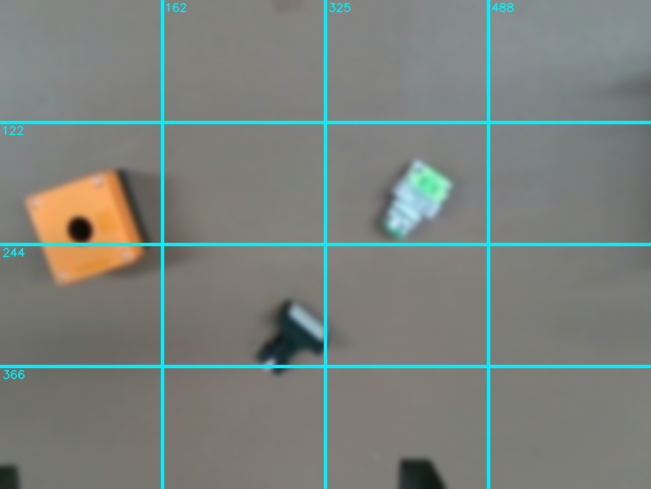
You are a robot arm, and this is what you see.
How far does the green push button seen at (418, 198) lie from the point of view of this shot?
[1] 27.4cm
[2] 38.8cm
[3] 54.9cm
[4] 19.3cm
3
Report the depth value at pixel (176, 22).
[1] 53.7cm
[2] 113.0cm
1
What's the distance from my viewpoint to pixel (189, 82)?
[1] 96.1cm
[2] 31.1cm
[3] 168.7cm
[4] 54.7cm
4
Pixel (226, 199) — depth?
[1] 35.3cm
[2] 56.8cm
2
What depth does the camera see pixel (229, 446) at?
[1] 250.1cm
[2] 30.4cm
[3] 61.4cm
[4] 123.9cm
3
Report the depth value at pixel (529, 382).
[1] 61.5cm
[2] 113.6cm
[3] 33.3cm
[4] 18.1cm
1
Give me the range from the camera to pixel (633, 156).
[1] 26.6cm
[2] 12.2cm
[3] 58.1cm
3
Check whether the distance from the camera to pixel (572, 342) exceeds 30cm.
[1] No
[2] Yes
2
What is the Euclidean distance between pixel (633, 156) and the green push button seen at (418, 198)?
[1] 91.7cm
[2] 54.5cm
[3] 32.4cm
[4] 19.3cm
4
